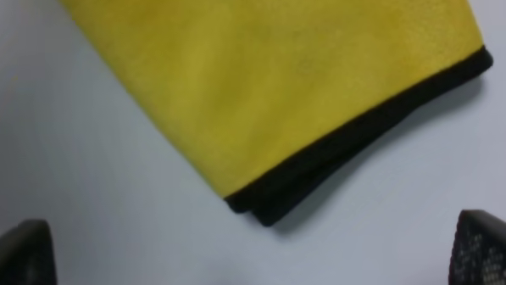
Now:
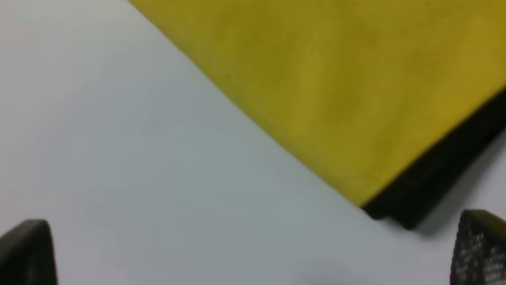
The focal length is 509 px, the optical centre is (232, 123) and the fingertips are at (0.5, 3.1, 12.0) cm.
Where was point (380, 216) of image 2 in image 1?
[242, 210]
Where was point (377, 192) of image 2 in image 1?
[244, 186]
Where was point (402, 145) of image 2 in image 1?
[272, 146]
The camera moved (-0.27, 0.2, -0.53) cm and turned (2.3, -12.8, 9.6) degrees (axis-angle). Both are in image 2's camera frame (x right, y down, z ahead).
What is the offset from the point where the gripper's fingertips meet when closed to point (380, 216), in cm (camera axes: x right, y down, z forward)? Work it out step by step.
Same point in image 1: (242, 210)
Lens distortion: small
With the camera's turn undone = (242, 210) rotated by (-2.3, 12.8, -9.6) degrees = (375, 222)
Disparity in y = 222 − 216 = 6 px, too small to triangulate
Estimated depth ≈ 21.4 cm
Right of the camera = (x − centre x) × depth / focal length = (380 − 232) × 21.4 / 509 = 6.2 cm
Down from the camera = (y − centre y) × depth / focal length = (216 − 123) × 21.4 / 509 = 3.9 cm
From the fingertips = (right, down, depth) − fingertips = (6.2, 3.9, 21.4) − (0.5, 3.1, 12.0) = (5.7, 0.8, 9.4) cm
Between the fingers? no
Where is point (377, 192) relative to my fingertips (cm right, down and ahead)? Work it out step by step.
Same point in image 1: (244, 186)
Lens distortion: small
With the camera's turn undone = (244, 186) rotated by (-2.3, 12.8, -9.6) degrees = (373, 197)
Disparity in y = 197 − 192 = 5 px, too small to triangulate
Estimated depth ≈ 20.9 cm
Right of the camera = (x − centre x) × depth / focal length = (377 − 232) × 20.9 / 509 = 6.0 cm
Down from the camera = (y − centre y) × depth / focal length = (192 − 123) × 20.9 / 509 = 2.8 cm
From the fingertips = (right, down, depth) − fingertips = (6.0, 2.8, 20.9) − (0.5, 3.1, 12.0) = (5.5, -0.3, 8.9) cm
Between the fingers? no
